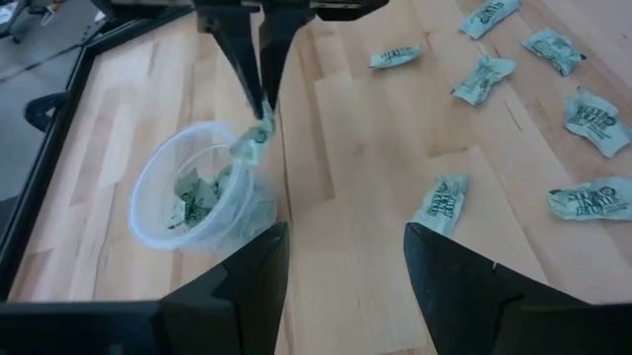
how far is the pale green paper sachet near <591, 114> in front of gripper along the direction its pointing
Answer in inches.
Answer: That'd be 5.9 in.
Please give the horizontal and the vertical move that line up the jaws with the pale green paper sachet near <591, 114>. Answer in inches.
Answer: Slide 7.8 in to the right and 0.8 in up.
